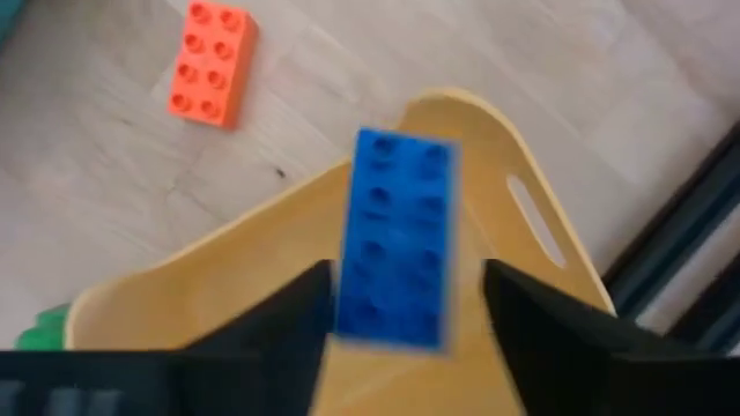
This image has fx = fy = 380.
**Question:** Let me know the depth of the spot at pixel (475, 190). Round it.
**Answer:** It's about 8 inches away.

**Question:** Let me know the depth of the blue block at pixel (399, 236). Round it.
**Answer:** It's about 4 inches away.

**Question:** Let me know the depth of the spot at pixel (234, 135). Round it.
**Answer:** It's about 9 inches away.

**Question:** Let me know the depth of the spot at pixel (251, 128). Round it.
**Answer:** It's about 9 inches away.

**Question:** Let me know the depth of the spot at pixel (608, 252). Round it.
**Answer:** It's about 9 inches away.

